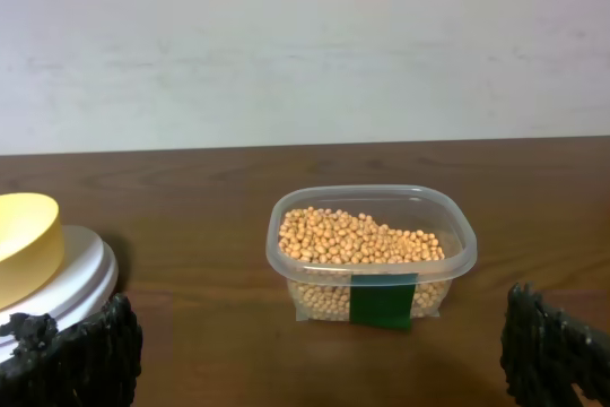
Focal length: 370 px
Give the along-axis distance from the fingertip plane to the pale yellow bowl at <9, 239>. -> Roughly 20.5 centimetres.
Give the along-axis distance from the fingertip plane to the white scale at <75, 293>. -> Roughly 15.7 centimetres.
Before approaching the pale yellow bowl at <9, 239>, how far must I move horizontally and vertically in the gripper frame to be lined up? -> Shift 27.1 centimetres to the left and 9.2 centimetres down.
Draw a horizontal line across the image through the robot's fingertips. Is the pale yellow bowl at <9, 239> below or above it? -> In the image, the pale yellow bowl at <9, 239> is above the robot's fingertips.
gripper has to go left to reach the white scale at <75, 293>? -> yes
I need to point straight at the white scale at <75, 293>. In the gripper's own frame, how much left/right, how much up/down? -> The alignment correction needed for the white scale at <75, 293> in the gripper frame is 18.9 centimetres to the left and 11.3 centimetres down.
